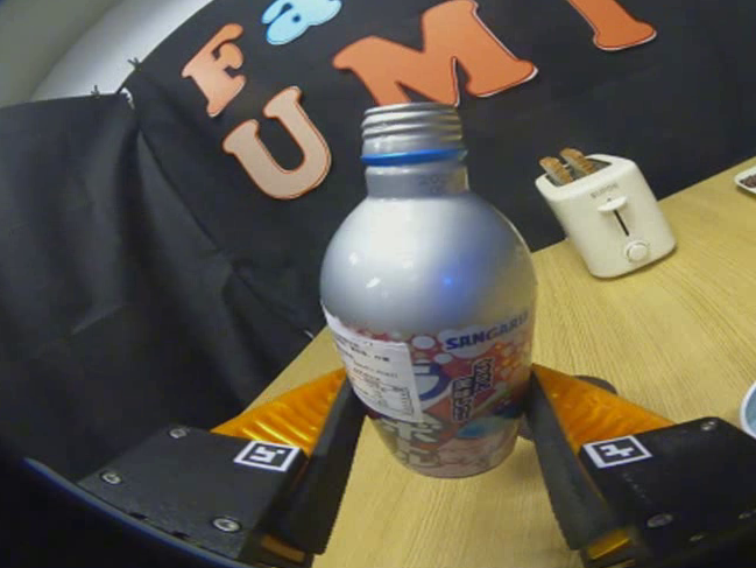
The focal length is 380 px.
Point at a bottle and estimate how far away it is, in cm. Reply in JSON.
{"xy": [428, 270], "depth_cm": 8.8}
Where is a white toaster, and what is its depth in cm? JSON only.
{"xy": [603, 205], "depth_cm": 43.4}
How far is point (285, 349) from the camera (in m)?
1.267
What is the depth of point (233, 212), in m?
1.175
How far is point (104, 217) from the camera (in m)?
0.905
